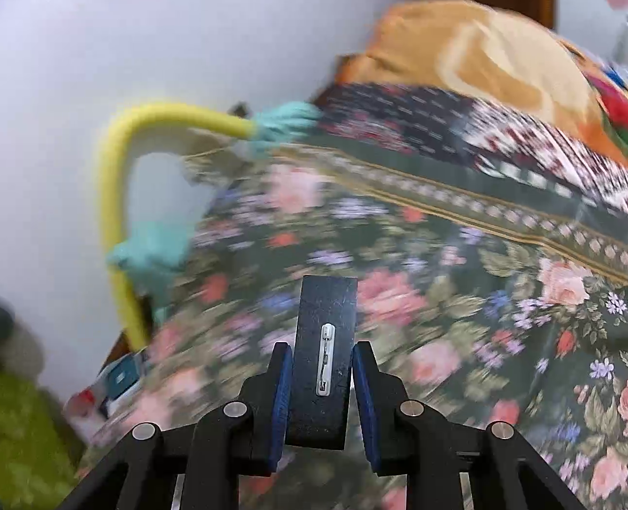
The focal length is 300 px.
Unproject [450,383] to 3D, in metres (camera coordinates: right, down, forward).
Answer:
(0.098, 0.090, 0.184)

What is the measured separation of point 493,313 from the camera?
21.4 cm

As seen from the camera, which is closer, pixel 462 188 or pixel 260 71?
pixel 462 188

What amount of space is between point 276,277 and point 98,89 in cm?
71.5

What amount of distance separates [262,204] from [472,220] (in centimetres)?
21.6

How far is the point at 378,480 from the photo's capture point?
15.3 centimetres

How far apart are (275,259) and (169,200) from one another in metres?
0.71

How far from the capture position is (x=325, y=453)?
18.0cm

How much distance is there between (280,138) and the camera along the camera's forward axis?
0.56m

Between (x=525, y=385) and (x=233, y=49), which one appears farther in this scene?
(x=233, y=49)

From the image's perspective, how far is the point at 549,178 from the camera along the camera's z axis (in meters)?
0.23

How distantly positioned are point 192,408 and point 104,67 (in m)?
0.79

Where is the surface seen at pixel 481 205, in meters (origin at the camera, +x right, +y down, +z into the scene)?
(0.167, -0.052, 0.265)

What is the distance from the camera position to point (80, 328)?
2.181 feet

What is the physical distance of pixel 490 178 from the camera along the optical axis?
0.27 meters

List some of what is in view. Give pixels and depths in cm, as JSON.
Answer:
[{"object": "floral bedspread", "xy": [546, 346], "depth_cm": 17.9}]

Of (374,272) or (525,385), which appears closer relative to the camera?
(525,385)

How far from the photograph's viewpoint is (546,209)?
0.743 feet
